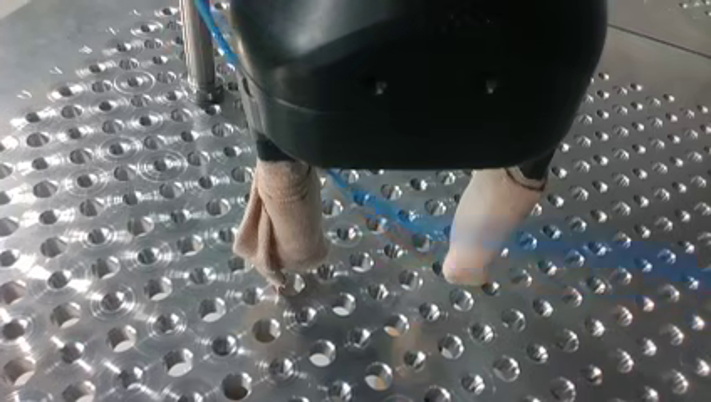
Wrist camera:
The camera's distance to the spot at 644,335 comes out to 19.4 cm.
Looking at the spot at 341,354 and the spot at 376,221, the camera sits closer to the spot at 341,354.
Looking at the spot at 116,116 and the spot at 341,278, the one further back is the spot at 116,116.
